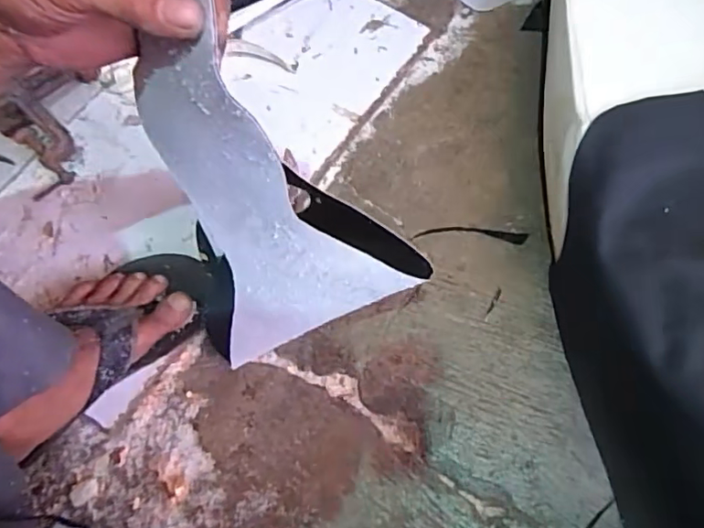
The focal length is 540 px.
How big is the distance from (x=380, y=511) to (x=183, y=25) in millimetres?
454

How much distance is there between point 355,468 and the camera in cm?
54.5

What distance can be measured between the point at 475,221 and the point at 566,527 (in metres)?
0.327

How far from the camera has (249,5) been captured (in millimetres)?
683

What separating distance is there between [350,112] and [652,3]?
1.162 ft

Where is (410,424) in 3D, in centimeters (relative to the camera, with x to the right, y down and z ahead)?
(6.2, 16.3, 54.9)

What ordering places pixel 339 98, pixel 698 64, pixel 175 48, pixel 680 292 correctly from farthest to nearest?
1. pixel 339 98
2. pixel 698 64
3. pixel 680 292
4. pixel 175 48

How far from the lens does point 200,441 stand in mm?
577

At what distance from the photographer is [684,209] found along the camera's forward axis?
463mm

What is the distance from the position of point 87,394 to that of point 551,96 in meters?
0.562

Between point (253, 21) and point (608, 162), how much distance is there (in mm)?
467

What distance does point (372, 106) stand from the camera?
66.1 cm

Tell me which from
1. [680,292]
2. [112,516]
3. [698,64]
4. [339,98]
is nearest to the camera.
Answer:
[680,292]

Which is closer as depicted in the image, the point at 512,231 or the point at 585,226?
the point at 585,226

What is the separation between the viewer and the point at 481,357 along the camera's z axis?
55.5 centimetres

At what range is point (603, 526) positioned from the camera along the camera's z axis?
486 mm

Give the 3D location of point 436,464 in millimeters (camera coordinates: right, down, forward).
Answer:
(86, 199, 532)

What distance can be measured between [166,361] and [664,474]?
49.7 cm

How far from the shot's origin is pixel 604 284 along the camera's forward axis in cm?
46.5

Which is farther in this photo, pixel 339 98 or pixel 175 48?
pixel 339 98

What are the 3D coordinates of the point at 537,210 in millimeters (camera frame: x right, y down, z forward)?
(214, -61, 592)

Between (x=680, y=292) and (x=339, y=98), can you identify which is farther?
(x=339, y=98)

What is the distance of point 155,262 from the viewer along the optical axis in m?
0.616
